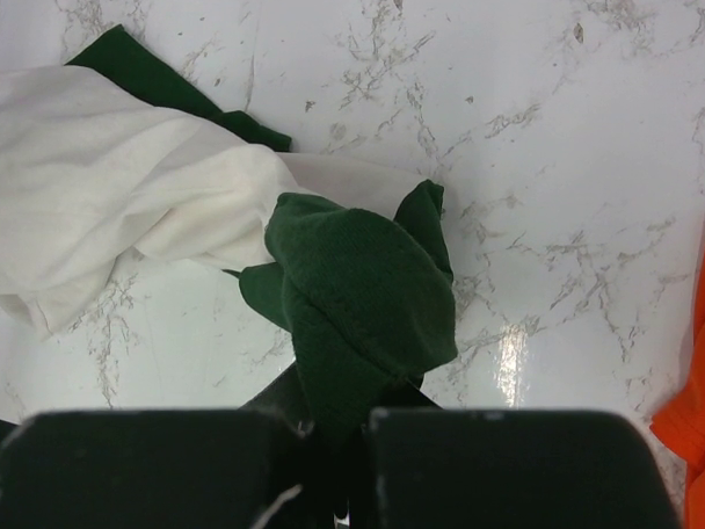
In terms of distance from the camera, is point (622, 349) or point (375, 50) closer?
point (622, 349)

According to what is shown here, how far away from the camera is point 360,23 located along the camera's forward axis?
0.339 metres

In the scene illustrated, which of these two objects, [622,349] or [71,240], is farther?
[71,240]

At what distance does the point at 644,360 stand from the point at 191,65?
1.305 ft

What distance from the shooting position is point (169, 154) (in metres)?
0.295

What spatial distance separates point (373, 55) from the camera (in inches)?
13.17

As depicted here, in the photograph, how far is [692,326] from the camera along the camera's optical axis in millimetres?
274

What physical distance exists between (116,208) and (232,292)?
4.01 inches

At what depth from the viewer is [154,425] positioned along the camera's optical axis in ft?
0.109

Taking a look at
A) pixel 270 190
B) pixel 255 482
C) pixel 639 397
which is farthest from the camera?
pixel 639 397

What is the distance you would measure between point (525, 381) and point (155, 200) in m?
0.265

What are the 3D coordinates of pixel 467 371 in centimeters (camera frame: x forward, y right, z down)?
(30.5, 7.8, 7.2)

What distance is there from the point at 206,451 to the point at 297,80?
354 millimetres

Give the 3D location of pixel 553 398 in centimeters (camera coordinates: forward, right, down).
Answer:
(29.1, 13.0, 8.6)

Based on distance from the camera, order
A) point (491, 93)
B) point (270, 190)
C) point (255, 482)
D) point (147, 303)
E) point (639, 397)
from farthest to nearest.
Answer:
point (147, 303), point (491, 93), point (639, 397), point (270, 190), point (255, 482)

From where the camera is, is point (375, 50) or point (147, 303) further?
point (147, 303)

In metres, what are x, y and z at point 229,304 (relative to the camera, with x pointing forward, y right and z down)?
(0.353, -0.096, 0.031)

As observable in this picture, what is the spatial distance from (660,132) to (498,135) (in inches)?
3.87

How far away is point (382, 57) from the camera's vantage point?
333mm

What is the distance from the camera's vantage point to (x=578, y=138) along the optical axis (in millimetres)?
296

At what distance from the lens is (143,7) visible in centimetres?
39.0

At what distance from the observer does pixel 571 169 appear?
0.296 metres

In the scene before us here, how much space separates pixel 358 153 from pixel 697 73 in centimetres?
22.0
